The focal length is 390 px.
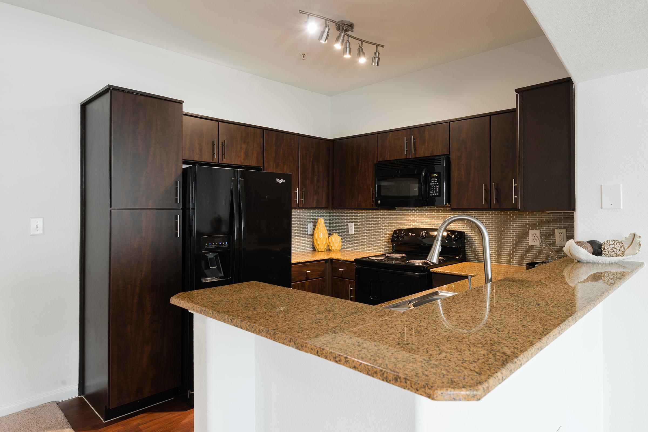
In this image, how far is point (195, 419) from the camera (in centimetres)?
116

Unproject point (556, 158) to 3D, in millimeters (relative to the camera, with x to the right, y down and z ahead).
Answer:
(1353, -332, 2262)

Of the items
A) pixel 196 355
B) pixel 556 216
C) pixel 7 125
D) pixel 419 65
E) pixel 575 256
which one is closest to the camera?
pixel 196 355

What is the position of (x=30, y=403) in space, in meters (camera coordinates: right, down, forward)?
(-1.94, 1.24, 2.57)

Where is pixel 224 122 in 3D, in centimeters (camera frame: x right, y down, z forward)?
(-84, -78, 328)

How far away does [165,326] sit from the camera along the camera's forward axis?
104 inches

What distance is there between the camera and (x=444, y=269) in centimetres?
307

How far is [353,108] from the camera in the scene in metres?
4.34

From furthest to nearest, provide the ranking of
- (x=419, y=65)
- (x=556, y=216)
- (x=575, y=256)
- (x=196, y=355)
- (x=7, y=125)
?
1. (x=419, y=65)
2. (x=556, y=216)
3. (x=7, y=125)
4. (x=575, y=256)
5. (x=196, y=355)

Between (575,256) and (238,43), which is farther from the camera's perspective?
(238,43)

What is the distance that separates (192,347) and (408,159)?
236 centimetres

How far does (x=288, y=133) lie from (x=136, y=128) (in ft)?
5.14

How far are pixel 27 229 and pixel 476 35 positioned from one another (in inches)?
136

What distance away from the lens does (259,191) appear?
9.85 ft

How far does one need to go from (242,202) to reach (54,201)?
126 centimetres

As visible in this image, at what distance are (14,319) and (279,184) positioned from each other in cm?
199

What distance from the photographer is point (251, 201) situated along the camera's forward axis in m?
2.95

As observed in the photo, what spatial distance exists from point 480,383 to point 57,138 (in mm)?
3063

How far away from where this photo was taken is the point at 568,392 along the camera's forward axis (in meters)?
1.31

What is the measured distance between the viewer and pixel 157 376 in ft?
8.59

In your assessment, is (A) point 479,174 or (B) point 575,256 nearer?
(B) point 575,256

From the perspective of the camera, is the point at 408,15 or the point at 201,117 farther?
the point at 201,117

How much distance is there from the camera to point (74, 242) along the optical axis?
276 cm
